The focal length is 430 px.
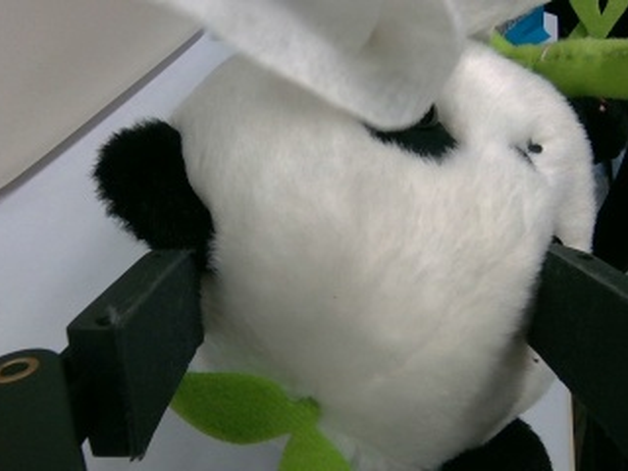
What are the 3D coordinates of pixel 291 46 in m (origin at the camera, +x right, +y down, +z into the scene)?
(-0.004, -0.038, 0.084)

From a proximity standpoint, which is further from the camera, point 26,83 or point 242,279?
point 26,83

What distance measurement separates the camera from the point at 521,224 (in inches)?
3.00

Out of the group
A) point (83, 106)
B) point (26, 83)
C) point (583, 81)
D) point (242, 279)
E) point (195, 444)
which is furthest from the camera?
point (83, 106)

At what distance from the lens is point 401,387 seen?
0.259ft

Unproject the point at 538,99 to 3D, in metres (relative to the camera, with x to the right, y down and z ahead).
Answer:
(0.045, -0.027, 0.083)

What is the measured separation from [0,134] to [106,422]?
20.5 cm

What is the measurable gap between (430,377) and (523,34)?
1.056 feet

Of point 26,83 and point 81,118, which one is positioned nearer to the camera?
point 26,83

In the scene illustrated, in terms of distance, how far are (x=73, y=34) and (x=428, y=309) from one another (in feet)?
0.781

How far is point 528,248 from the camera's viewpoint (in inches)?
3.02

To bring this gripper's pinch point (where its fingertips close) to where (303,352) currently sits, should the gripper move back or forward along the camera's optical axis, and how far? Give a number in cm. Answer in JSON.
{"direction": "back", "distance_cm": 2.9}

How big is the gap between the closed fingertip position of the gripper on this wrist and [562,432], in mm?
151

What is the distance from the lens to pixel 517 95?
0.082 meters

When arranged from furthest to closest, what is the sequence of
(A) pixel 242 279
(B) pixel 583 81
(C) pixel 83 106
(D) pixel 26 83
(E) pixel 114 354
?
(C) pixel 83 106 → (D) pixel 26 83 → (B) pixel 583 81 → (A) pixel 242 279 → (E) pixel 114 354

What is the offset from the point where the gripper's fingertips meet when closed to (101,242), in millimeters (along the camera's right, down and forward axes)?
(-123, -3, 108)

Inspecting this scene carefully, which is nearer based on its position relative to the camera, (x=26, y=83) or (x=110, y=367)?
(x=110, y=367)

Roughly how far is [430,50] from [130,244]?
0.608 feet

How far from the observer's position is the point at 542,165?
0.081 metres

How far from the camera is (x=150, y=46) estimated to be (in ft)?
0.920

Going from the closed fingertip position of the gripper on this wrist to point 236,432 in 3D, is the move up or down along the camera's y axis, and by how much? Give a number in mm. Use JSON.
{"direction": "down", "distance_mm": 37}

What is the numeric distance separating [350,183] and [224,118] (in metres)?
0.029

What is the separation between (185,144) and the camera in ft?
0.290

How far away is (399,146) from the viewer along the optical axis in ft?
0.250

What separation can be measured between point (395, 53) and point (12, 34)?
192mm

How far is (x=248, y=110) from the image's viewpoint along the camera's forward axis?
0.269 ft

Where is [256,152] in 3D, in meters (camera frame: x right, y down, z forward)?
(-0.011, -0.015, 0.079)
